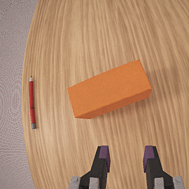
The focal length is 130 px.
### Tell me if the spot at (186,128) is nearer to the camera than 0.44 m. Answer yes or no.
Yes.

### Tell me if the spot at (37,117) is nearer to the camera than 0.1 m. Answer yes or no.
No.

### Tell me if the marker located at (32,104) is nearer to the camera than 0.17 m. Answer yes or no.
No.

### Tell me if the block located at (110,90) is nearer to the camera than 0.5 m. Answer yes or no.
Yes.

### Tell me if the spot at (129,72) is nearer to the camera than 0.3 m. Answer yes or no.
Yes.

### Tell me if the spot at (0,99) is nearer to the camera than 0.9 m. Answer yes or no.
No.

